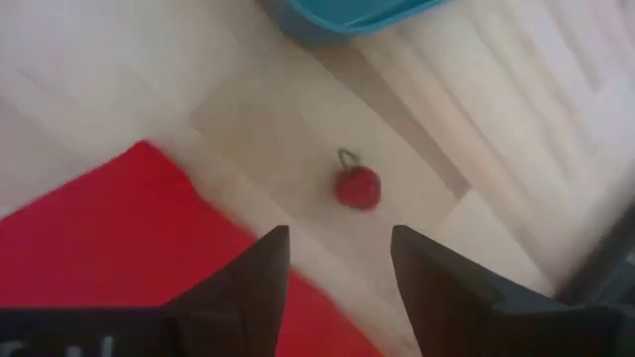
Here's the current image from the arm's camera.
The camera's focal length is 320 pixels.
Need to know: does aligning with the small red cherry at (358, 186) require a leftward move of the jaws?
No.
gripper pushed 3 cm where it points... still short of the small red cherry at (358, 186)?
Yes.
